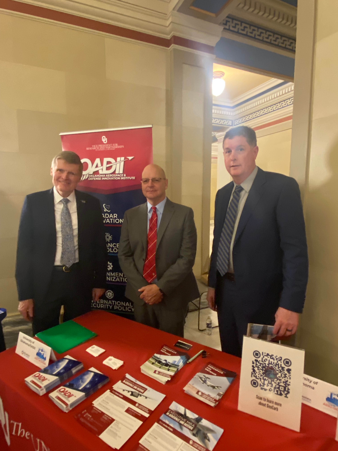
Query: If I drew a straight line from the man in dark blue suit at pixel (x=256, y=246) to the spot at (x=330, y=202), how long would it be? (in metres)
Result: 0.44
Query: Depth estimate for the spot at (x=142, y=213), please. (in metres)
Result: 1.82
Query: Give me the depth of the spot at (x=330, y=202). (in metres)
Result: 1.49
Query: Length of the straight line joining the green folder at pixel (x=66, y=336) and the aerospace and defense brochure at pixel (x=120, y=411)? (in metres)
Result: 0.52
